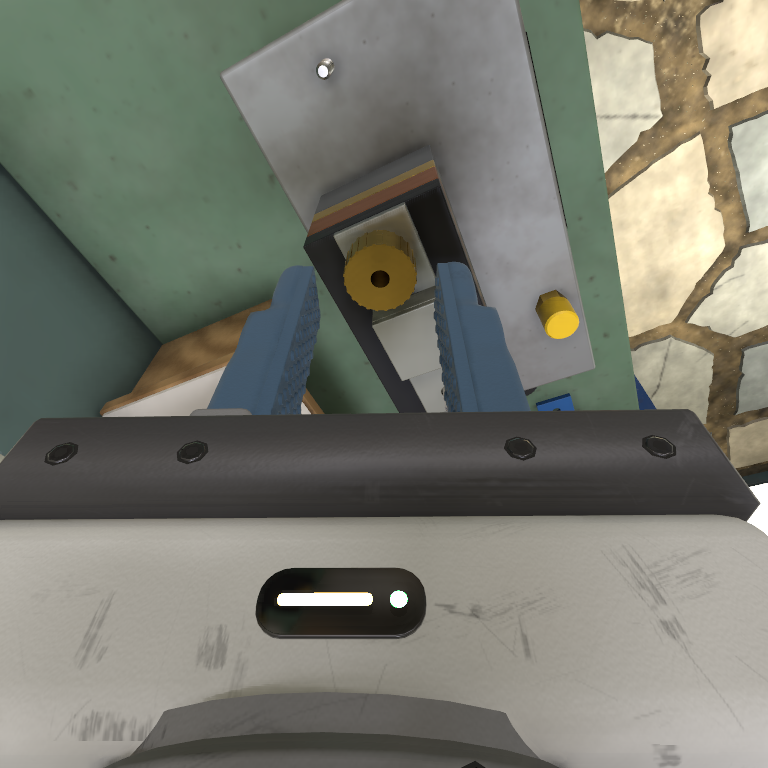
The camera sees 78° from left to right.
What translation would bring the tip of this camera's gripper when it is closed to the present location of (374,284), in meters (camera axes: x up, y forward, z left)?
(0.004, 0.007, 0.001)

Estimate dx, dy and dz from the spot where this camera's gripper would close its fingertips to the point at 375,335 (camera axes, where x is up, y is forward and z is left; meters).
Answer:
(-0.010, 0.054, 0.001)

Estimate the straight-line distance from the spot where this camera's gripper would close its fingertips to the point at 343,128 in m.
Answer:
0.104

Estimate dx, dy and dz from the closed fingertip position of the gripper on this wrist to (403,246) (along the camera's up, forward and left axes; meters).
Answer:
(0.015, 0.001, -0.009)

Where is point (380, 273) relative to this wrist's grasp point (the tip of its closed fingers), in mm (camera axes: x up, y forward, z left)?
(9, 15, -1)

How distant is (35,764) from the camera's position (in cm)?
4.6

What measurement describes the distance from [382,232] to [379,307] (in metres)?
0.026

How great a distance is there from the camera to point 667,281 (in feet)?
4.234

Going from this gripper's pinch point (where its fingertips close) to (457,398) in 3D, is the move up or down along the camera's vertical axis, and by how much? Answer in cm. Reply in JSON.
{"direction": "down", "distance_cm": 3.5}

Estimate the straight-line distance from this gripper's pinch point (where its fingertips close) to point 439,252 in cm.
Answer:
4.3

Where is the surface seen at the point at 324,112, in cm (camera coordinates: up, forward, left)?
(12.2, 21.3, 2.7)

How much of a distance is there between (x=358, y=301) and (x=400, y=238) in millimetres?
26

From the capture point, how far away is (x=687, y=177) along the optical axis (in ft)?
3.676

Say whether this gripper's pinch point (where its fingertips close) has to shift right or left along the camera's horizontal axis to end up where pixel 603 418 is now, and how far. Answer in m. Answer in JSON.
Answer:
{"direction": "right", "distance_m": 0.038}

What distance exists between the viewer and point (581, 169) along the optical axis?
1.054ft

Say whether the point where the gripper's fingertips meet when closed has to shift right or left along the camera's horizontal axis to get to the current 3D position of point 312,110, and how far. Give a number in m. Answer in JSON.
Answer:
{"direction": "left", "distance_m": 0.029}

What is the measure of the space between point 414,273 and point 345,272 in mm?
24

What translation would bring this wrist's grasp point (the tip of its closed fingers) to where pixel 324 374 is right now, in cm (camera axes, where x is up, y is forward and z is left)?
(-2.3, 27.5, 5.2)

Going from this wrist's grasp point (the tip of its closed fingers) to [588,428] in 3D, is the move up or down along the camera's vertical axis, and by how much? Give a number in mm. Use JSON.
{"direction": "down", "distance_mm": 39}

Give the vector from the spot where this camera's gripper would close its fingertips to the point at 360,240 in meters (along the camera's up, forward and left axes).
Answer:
(0.019, 0.005, 0.006)
